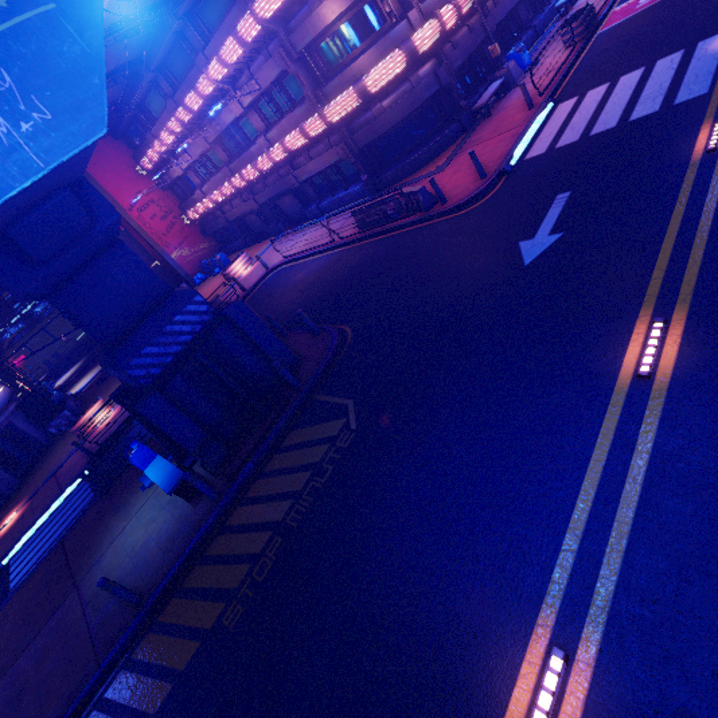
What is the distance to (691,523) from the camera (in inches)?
199

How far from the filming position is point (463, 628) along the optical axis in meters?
5.70

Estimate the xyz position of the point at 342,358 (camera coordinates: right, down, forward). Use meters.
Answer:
(-0.51, -0.05, 12.45)

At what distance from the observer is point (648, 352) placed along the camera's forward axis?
22.2 ft

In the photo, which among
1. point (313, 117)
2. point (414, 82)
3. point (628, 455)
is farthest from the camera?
point (313, 117)

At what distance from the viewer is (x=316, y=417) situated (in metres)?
11.1

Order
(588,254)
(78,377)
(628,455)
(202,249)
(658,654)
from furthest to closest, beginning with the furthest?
(78,377), (202,249), (588,254), (628,455), (658,654)

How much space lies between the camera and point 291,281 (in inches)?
817

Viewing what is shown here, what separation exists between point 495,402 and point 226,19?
68.9 feet

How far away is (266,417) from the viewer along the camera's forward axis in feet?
40.1

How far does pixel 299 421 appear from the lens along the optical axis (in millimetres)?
11451

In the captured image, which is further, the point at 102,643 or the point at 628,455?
the point at 102,643

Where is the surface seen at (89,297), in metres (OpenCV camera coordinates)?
(-6.77, -1.55, 10.47)

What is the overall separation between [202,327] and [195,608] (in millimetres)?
6880

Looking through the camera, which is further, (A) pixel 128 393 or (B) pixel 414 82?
(B) pixel 414 82

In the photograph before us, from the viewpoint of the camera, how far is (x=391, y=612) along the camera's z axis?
6399mm

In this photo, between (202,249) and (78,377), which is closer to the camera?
(202,249)

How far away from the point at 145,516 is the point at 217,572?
14.6ft

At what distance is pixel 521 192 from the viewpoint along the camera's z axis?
13.0m

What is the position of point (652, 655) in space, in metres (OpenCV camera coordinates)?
(2.91, 2.93, 4.53)

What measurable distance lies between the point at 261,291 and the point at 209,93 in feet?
36.2

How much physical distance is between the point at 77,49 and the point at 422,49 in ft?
48.0

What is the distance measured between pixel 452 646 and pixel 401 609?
91 cm
